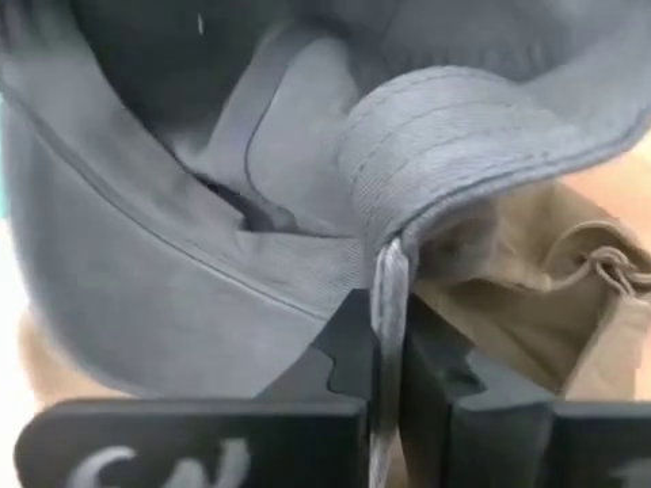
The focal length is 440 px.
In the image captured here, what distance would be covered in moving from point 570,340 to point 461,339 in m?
0.122

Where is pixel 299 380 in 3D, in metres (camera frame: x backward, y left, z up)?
(-0.064, 0.004, -0.020)

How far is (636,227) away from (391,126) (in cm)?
15.7

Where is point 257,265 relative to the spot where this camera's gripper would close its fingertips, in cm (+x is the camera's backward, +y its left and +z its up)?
(-4.0, 3.7, 1.1)

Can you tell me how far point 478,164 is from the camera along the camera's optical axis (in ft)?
0.261

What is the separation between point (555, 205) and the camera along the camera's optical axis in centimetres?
19.2

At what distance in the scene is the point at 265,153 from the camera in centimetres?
15.4

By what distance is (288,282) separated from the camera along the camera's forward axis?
14.6 centimetres

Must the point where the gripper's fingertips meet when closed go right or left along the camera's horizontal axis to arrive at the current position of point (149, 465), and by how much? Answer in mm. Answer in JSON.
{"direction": "left", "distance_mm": 28}

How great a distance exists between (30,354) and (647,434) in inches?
11.54

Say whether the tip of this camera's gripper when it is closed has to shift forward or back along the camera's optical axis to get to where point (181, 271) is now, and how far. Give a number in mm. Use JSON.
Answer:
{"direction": "forward", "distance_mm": 40}

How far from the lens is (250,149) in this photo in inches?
6.18

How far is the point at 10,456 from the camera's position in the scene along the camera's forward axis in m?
0.235

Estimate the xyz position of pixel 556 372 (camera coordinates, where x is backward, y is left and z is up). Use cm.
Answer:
(-17.2, -9.2, -5.1)

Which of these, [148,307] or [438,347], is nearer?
[438,347]

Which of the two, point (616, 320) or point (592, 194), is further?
point (592, 194)

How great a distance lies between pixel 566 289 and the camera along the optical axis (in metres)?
0.174

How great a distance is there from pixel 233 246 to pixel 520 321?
118 mm

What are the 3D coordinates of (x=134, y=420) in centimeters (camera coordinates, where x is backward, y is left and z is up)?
(-3.5, 1.5, -1.4)

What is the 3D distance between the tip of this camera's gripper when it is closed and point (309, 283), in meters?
0.041

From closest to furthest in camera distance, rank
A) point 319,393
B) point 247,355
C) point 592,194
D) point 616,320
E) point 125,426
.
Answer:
point 125,426 < point 319,393 < point 247,355 < point 616,320 < point 592,194

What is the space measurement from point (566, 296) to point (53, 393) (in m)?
0.256

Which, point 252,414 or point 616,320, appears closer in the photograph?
point 252,414

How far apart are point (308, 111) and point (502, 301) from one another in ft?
0.355

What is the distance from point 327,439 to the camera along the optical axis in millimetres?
35

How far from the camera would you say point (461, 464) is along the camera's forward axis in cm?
5.7

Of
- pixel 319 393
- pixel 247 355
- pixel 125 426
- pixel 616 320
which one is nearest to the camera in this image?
pixel 125 426
